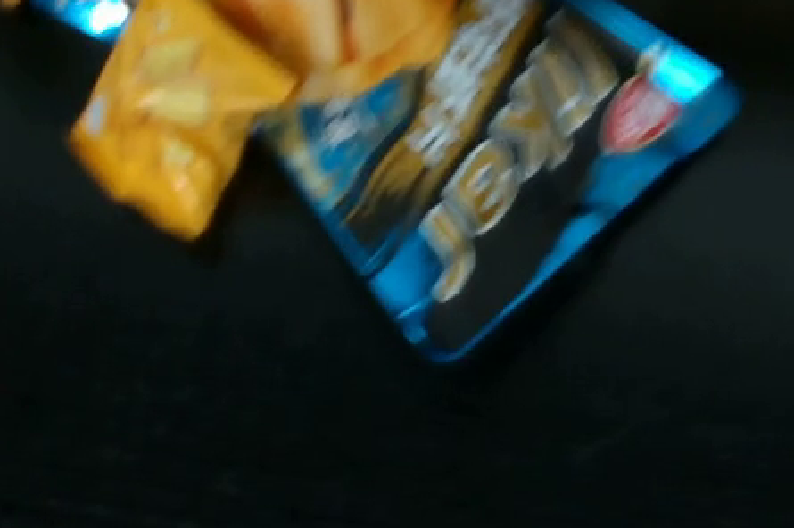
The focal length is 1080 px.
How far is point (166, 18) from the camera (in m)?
0.383
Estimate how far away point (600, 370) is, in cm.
39.0
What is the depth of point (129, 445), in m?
0.392
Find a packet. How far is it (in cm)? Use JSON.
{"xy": [181, 93], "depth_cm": 38.4}
